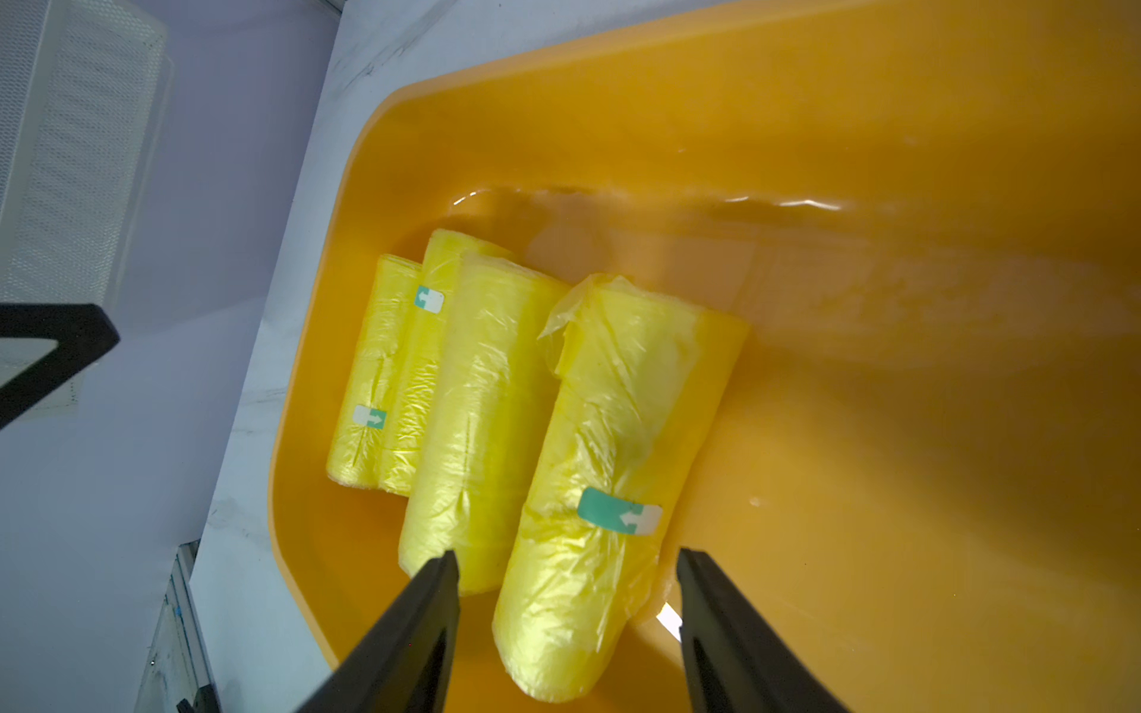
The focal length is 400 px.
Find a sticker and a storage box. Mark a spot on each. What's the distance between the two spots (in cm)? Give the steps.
Sticker: pixel (617, 516), depth ≈ 12.9 cm
Storage box: pixel (895, 462), depth ≈ 12.8 cm
Offset across the image ≈ 9.1 cm
Depth offset = 12.9 − 12.8 = 0.1 cm
Total distance = √(offset across the image² + depth offset²) = √(9.1² + 0.1²) = 9.1 cm
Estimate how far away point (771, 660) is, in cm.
6.2
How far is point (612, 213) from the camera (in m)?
0.204
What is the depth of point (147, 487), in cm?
51.2
